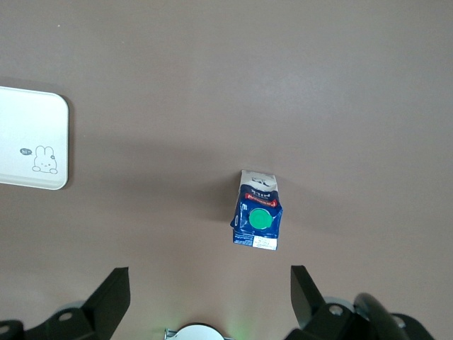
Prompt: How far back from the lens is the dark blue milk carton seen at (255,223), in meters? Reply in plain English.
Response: Measured from the camera, the dark blue milk carton seen at (255,223) is 0.429 m away.

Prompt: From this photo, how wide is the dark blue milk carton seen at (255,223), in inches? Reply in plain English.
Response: A grasp on the dark blue milk carton seen at (255,223) requires a jaw opening of about 2.9 in.

